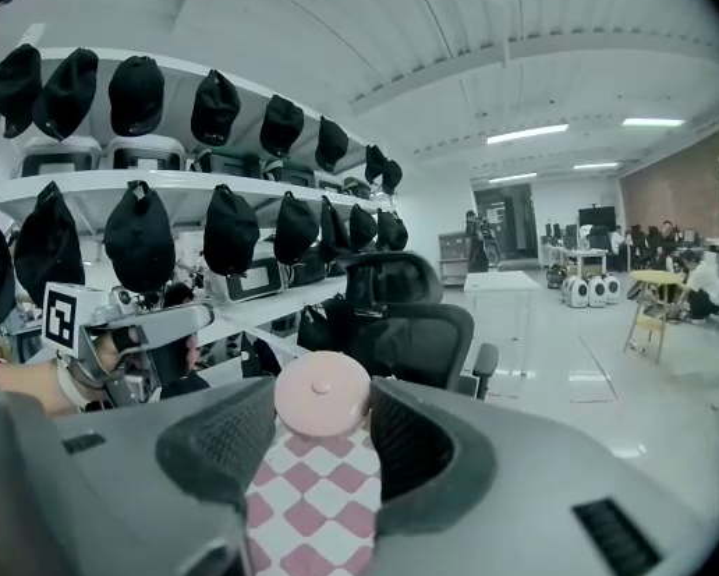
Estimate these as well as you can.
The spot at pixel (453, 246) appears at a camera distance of 174.2 in.
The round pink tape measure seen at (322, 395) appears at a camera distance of 4.3 in.
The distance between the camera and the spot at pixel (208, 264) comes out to 18.8 in.
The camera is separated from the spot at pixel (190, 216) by 27.2 in.
